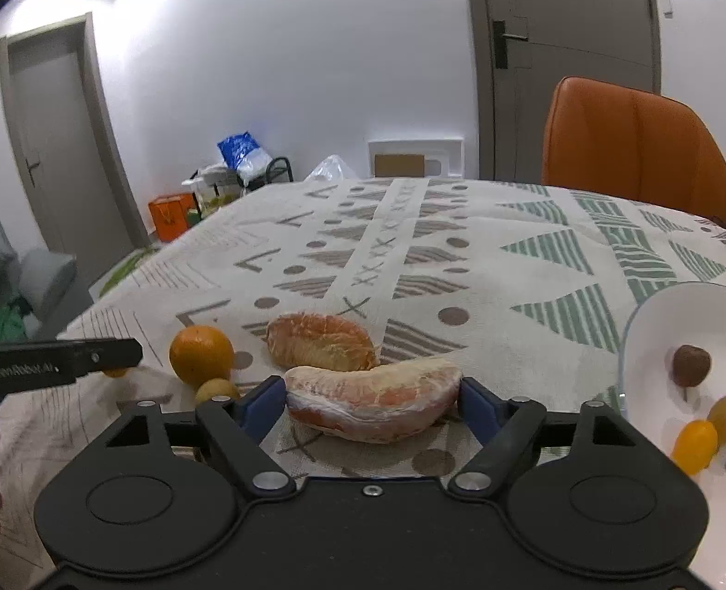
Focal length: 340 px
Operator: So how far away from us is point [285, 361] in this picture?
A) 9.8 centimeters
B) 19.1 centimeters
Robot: B) 19.1 centimeters
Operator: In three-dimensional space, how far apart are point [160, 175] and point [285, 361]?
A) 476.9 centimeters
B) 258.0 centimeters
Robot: B) 258.0 centimeters
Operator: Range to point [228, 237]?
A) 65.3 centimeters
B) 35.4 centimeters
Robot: B) 35.4 centimeters
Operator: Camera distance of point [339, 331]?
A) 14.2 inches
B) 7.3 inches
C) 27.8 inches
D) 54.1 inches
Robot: B) 7.3 inches
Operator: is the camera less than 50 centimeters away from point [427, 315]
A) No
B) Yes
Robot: B) Yes
